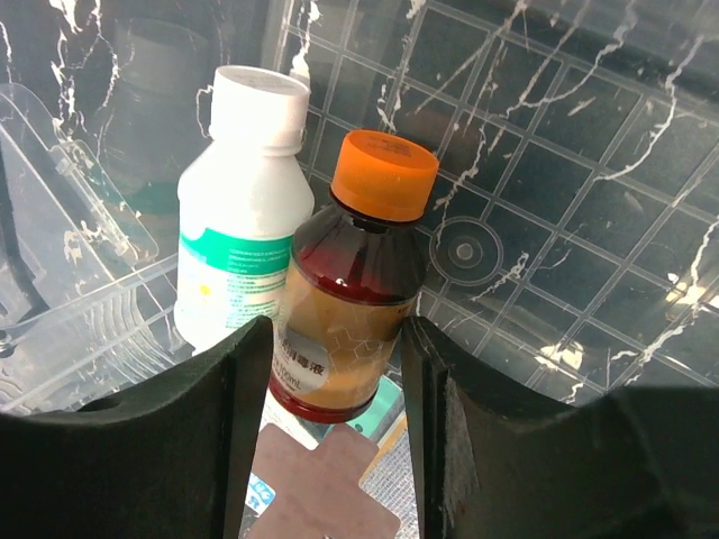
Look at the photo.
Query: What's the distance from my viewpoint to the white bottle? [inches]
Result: Approx. 5.4 inches.
